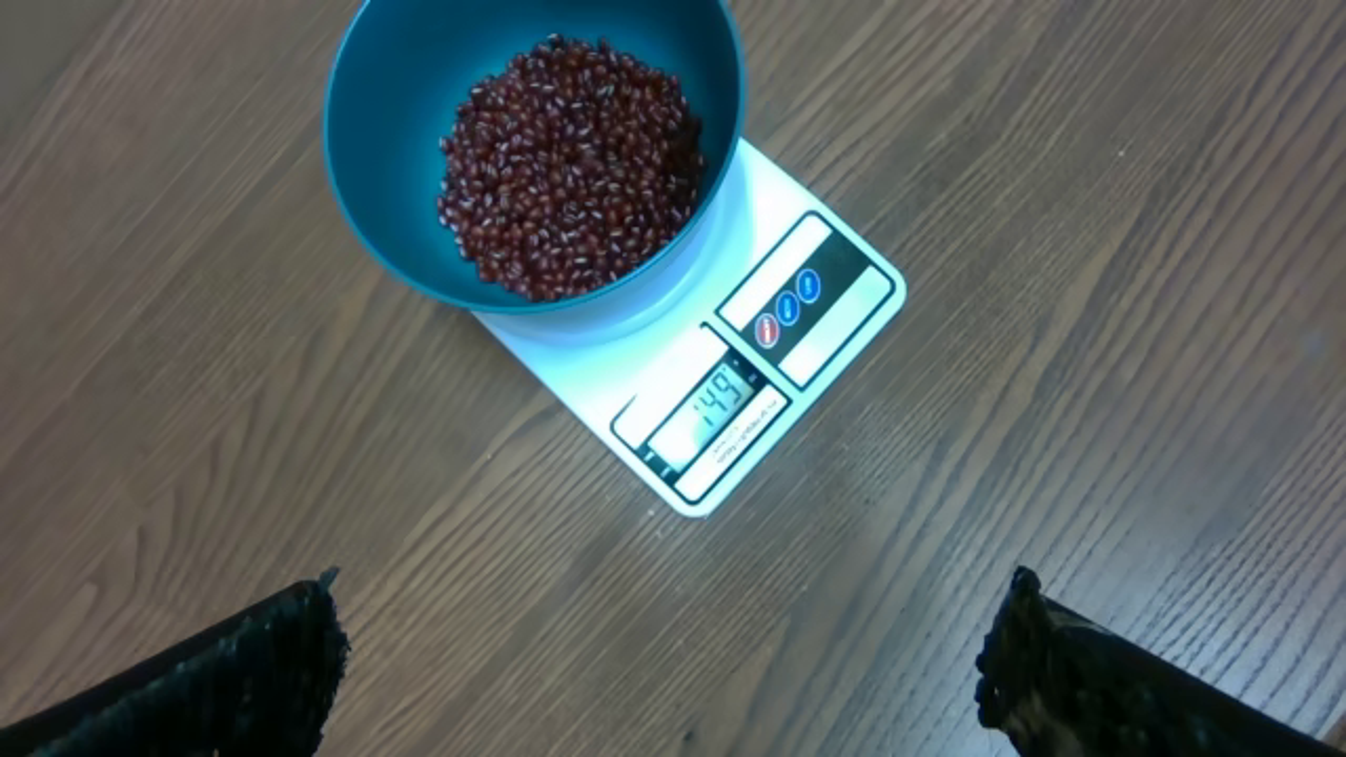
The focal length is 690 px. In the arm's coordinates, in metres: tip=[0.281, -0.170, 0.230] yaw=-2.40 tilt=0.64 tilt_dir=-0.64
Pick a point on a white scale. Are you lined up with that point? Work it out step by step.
White scale: at (688, 364)
Where the gripper would land if lowered straight down: (739, 534)
Error right in the image: about -0.023 m
Error up in the image: about 0.079 m
Image right, in the arm's axes = (cos(yaw), sin(yaw)) = (cos(-2.40), sin(-2.40)) = (-0.737, -0.675)
Image up, in the arm's axes = (-sin(yaw), cos(yaw)) = (0.675, -0.737)
Move = error right * image right + error up * image up = -0.023 * (-0.737, -0.675) + 0.079 * (0.675, -0.737) = (0.070, -0.043) m
Goal = tip + move = (0.281, -0.170) + (0.070, -0.043) = (0.351, -0.213) m
Length of the move = sqrt(0.070^2 + (-0.043)^2) = 0.082 m
Lined up (within 0.02 m)? 0.082 >= 0.02, so no
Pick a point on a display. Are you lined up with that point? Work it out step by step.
Display: at (722, 396)
Where the gripper would land if lowered straight down: (739, 534)
Error right in the image: about -0.007 m
Error up in the image: about 0.065 m
Image right, in the arm's axes = (cos(yaw), sin(yaw)) = (cos(-2.40), sin(-2.40)) = (-0.737, -0.675)
Image up, in the arm's axes = (-sin(yaw), cos(yaw)) = (0.675, -0.737)
Move = error right * image right + error up * image up = -0.007 * (-0.737, -0.675) + 0.065 * (0.675, -0.737) = (0.049, -0.043) m
Goal = tip + move = (0.281, -0.170) + (0.049, -0.043) = (0.330, -0.213) m
Length of the move = sqrt(0.049^2 + (-0.043)^2) = 0.065 m
Lined up (within 0.02 m)? 0.065 >= 0.02, so no
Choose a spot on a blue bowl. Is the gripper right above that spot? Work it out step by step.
Blue bowl: at (427, 45)
Where the gripper would land if lowered straight down: (739, 534)
Error right in the image: about -0.134 m
Error up in the image: about 0.215 m
Image right, in the arm's axes = (cos(yaw), sin(yaw)) = (cos(-2.40), sin(-2.40)) = (-0.737, -0.675)
Image up, in the arm's axes = (-sin(yaw), cos(yaw)) = (0.675, -0.737)
Move = error right * image right + error up * image up = -0.134 * (-0.737, -0.675) + 0.215 * (0.675, -0.737) = (0.244, -0.068) m
Goal = tip + move = (0.281, -0.170) + (0.244, -0.068) = (0.525, -0.238) m
Length of the move = sqrt(0.244^2 + (-0.068)^2) = 0.253 m
Lined up (within 0.02 m)? 0.253 >= 0.02, so no
